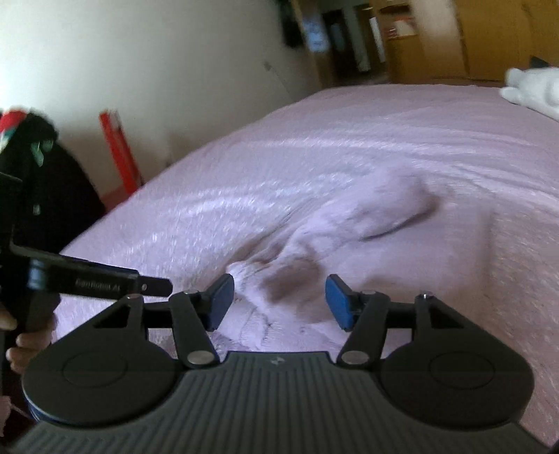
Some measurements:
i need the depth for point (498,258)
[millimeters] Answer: 215mm.
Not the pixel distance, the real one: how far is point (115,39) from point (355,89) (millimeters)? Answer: 1664mm.
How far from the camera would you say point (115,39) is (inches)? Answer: 48.6in.
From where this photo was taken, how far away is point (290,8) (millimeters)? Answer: 2249mm.
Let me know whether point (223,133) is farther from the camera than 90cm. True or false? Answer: True.
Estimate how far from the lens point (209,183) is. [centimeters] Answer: 60.8cm.
